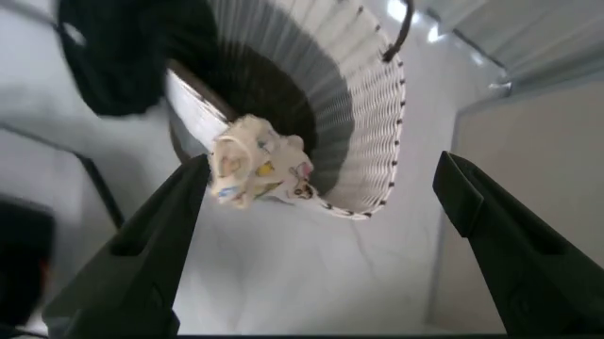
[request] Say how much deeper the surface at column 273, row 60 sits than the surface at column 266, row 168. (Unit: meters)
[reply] 0.388 meters
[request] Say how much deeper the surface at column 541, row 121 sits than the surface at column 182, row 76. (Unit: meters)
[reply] 0.567 meters
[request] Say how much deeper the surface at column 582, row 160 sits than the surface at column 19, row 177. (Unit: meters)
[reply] 0.132 meters
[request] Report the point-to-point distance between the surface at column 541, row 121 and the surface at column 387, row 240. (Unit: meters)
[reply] 0.590 meters
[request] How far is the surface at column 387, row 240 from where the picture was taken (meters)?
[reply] 0.985 meters
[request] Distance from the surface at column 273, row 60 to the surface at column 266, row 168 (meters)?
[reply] 0.467 meters
